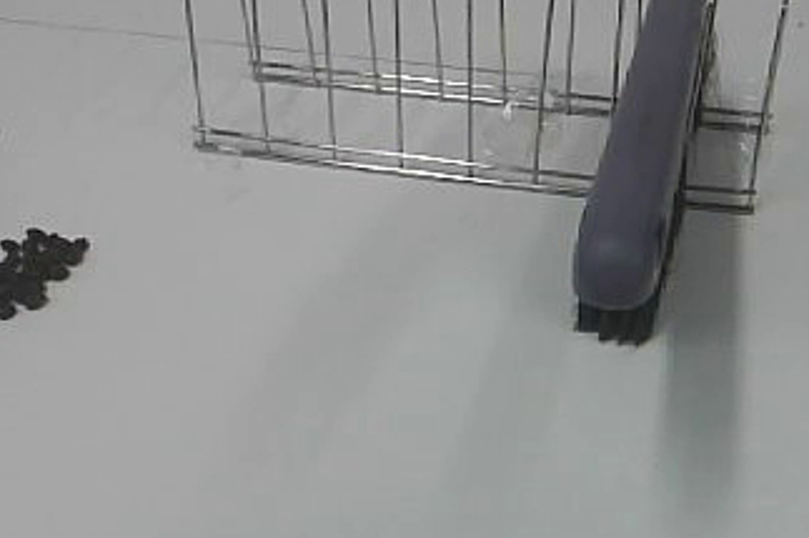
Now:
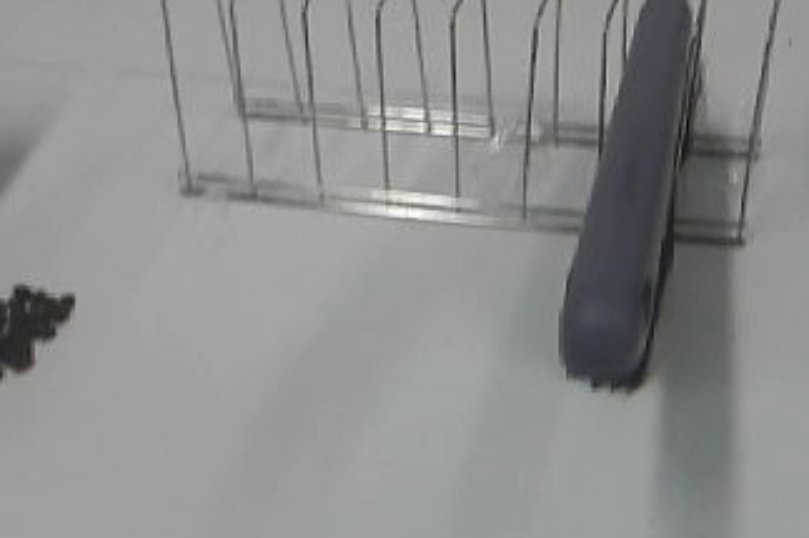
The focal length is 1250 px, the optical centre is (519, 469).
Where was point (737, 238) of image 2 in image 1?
[746, 206]
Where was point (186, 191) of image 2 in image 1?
[200, 145]
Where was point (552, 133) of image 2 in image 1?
[564, 102]
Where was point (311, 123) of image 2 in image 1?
[326, 85]
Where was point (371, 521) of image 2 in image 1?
[379, 463]
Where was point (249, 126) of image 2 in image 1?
[264, 86]
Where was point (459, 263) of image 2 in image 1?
[470, 221]
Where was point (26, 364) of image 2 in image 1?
[39, 303]
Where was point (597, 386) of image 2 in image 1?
[604, 340]
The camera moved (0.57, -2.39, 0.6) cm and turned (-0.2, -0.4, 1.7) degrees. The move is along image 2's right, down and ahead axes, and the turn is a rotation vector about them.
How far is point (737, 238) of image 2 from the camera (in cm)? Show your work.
Match in image 1: (746, 206)
Lens distortion: small
With the camera's turn undone = (746, 206) rotated by (0.2, 0.4, -1.7) degrees = (747, 194)
Parallax in y = 194 - 238 = -44 px
Pixels from centre = 194 - 469 = -275 px
Depth = (focal length · move down - pixels from centre · move ahead) / parallax = (1250 · (-2.39) - (-275) · 0.6) / (-44) = (-2987.5 - (-165)) / (-44) = -2822.5 / (-44) = 64.1 cm
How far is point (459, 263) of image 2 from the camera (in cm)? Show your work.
Match in image 1: (470, 221)
Lens distortion: small
With the camera's turn undone = (470, 221) rotated by (0.2, 0.4, -1.7) degrees = (471, 218)
Parallax in y = 218 - 263 = -45 px
Pixels from centre = 218 - 469 = -251 px
Depth = (focal length · move down - pixels from centre · move ahead) / parallax = (1250 · (-2.39) - (-251) · 0.6) / (-45) = (-2987.5 - (-150.6)) / (-45) = -2836.9 / (-45) = 63.0 cm
